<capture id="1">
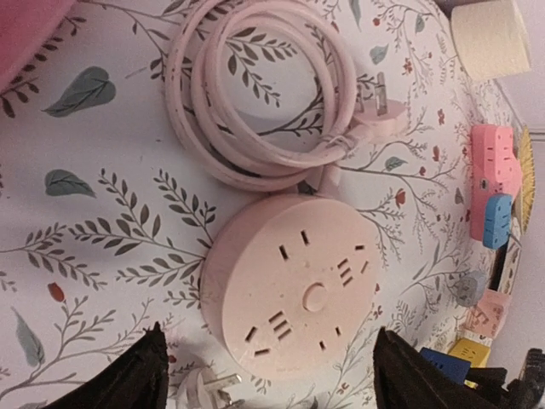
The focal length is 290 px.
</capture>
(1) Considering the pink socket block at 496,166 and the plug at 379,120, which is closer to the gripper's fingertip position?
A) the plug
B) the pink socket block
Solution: A
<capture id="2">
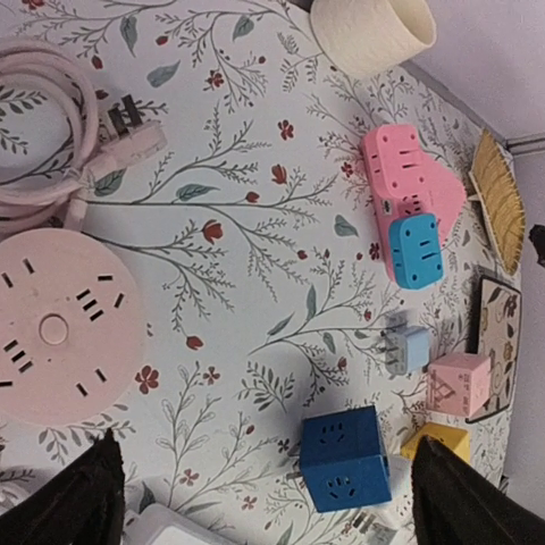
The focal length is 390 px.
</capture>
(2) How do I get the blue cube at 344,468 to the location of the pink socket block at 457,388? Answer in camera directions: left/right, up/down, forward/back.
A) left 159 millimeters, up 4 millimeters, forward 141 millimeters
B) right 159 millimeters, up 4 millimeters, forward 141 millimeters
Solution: B
